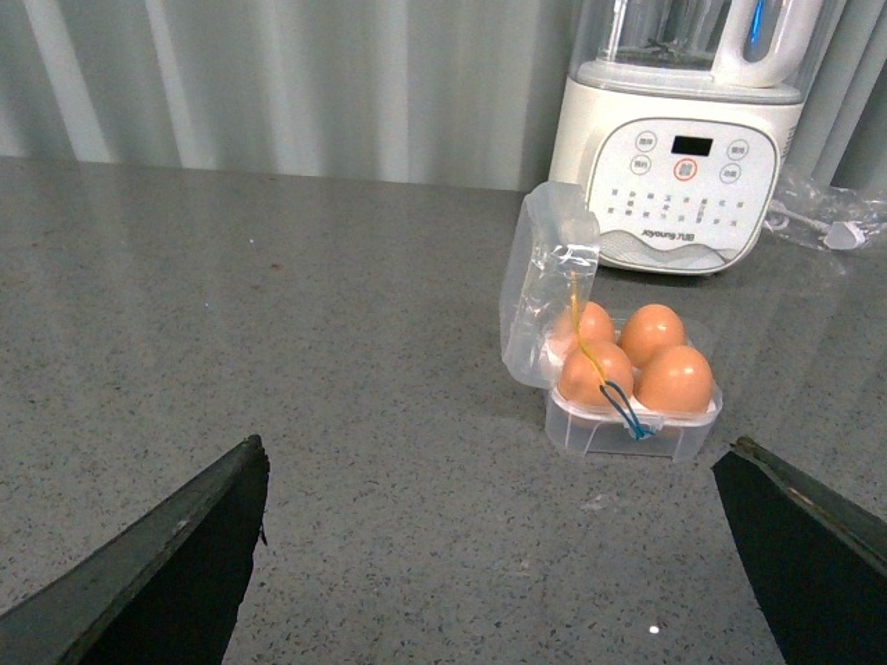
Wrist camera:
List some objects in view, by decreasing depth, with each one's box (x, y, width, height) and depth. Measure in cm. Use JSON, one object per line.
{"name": "gray curtain", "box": [0, 0, 887, 190], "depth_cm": 71.7}
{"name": "clear plastic bag", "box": [764, 165, 123, 86], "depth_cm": 68.6}
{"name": "white blender", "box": [549, 0, 291, 274], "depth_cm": 45.0}
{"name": "brown egg", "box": [620, 303, 66, 66], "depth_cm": 35.0}
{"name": "brown egg", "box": [549, 301, 66, 56], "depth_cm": 34.5}
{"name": "brown egg", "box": [557, 339, 76, 67], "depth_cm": 31.0}
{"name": "brown egg", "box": [636, 345, 78, 68], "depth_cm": 30.9}
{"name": "clear plastic egg carton", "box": [499, 183, 224, 278], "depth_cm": 27.0}

